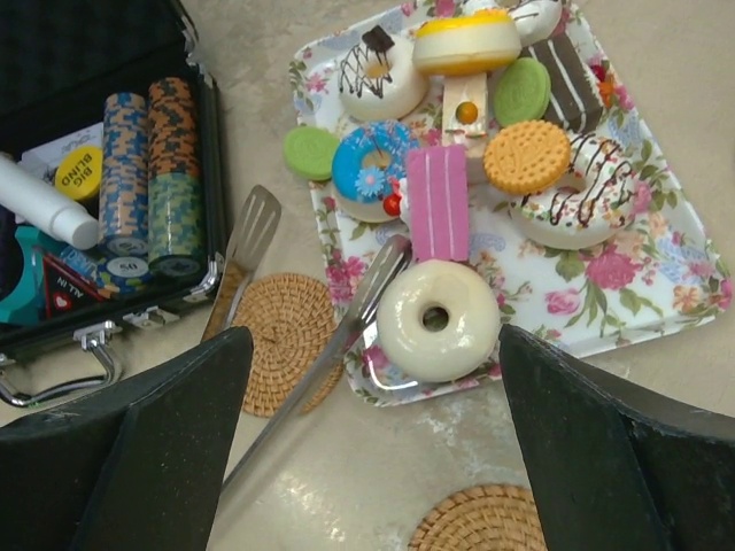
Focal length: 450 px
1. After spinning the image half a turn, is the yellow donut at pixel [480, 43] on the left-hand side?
yes
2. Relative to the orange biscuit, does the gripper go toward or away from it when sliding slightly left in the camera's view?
away from
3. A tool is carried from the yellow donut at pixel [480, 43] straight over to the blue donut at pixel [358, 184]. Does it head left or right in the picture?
left
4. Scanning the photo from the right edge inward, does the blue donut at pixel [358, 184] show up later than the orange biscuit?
yes
